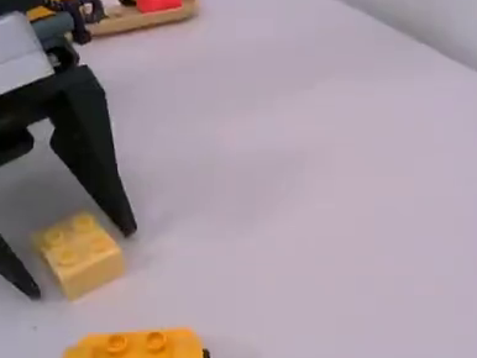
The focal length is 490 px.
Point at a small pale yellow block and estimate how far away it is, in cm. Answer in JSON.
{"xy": [82, 253], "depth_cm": 24.0}
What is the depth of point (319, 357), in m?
0.235
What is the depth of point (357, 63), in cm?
45.6
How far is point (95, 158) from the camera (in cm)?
24.6
